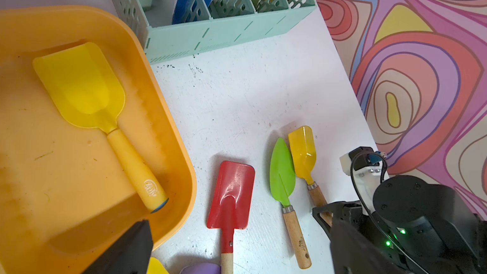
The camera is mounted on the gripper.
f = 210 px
Is the fingertip distance to the yellow blade @ (79,79) shorter than 10cm?
A: Yes
B: No
=> B
Compute the distance along the gripper's forward axis from the finger tips to the orange storage box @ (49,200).
A: 9.7cm
B: 5.0cm
C: 18.7cm
D: 2.6cm
=> A
Compute the lateral displacement of the orange storage box from the center of the fingertips.
A: 19.8cm left
B: 19.8cm right
=> A
